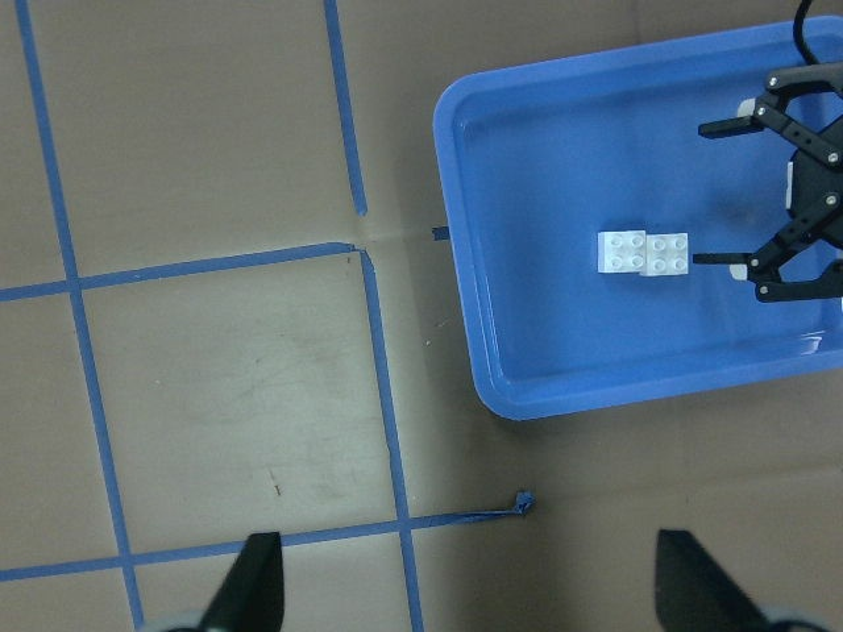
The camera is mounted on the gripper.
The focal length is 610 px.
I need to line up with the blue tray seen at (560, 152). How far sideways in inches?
Approximately 3.7 inches right.
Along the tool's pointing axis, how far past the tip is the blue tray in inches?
Roughly 13.7 inches.
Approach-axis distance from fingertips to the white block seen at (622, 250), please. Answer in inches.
The white block seen at (622, 250): 12.9 inches.
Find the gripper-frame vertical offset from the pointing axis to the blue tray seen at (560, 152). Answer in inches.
For the arm to point straight at the blue tray seen at (560, 152), its up/down shift in the gripper frame is 6.0 inches up.
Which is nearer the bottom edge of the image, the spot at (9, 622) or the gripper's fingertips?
The spot at (9, 622) is closer to the bottom edge than the gripper's fingertips.
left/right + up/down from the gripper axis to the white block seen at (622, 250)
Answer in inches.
The gripper should go 5.5 inches right and 2.9 inches up.
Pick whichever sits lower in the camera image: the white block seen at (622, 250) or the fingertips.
The fingertips are lower in the camera image.
